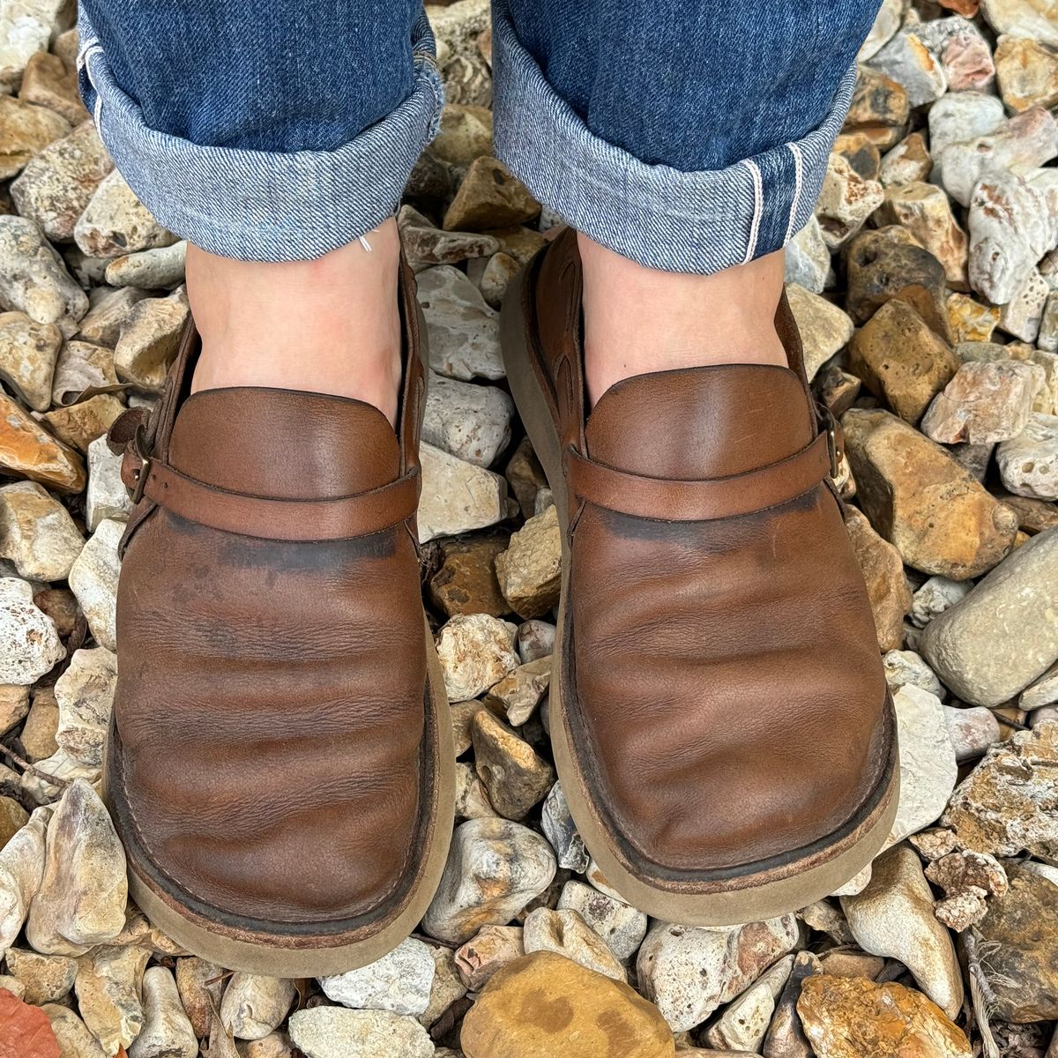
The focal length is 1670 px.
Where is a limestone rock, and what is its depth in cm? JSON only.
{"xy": [78, 877], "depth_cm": 59.4}
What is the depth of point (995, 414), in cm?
77.8
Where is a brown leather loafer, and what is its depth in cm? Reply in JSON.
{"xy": [279, 676], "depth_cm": 60.5}
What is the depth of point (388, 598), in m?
0.621
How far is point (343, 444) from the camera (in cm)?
60.6
